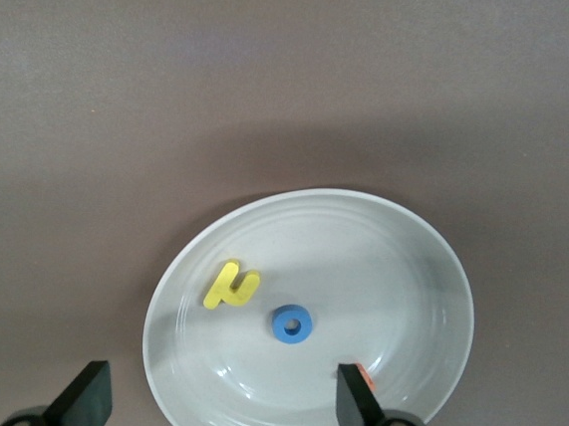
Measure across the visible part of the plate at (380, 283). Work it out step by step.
Physical span ≈ 19.4 cm
Edge pixels: (155, 396), (456, 257)
Span in pixels = √((456 - 155)² + (396 - 257)²) = 332 px
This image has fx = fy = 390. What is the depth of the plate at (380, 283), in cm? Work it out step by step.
Depth = focal length · physical span / span in pixels = 390 · 19.4 / 332 = 22.8 cm
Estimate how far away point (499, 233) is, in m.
0.24
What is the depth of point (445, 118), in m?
0.22
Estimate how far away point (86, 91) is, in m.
0.20
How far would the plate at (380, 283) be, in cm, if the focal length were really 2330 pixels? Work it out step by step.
Depth = focal length · physical span / span in pixels = 2330 · 19.4 / 332 = 136.2 cm
